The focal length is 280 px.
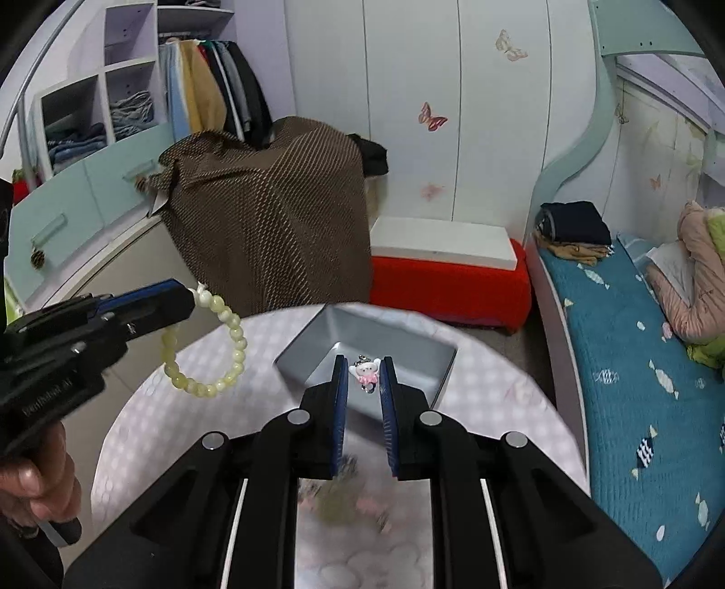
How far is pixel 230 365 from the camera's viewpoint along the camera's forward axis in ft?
1.055

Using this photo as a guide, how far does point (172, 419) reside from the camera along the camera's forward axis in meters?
0.257

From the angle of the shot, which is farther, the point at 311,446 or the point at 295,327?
the point at 295,327

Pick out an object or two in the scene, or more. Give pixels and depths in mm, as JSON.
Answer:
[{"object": "small white-and-pink charm", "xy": [365, 372], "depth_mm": 147}]

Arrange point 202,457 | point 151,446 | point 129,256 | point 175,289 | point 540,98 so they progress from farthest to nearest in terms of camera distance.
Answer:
1. point 540,98
2. point 129,256
3. point 151,446
4. point 175,289
5. point 202,457

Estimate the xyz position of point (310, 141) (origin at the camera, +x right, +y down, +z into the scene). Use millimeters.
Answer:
(-150, -448, 717)

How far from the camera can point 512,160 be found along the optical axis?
0.993 meters

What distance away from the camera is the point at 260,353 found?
336 millimetres

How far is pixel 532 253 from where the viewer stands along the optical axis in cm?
107.1

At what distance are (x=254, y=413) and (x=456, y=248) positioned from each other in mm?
996

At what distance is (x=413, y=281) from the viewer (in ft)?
3.683

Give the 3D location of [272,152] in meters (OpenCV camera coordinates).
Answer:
(-0.259, -0.411, 0.702)

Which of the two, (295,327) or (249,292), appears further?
(249,292)

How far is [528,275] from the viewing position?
40.54 inches

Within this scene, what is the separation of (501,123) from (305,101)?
2.886 feet

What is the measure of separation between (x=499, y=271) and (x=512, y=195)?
40.6cm

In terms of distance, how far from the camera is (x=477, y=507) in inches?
1.76

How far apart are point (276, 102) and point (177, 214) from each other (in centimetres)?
73.2
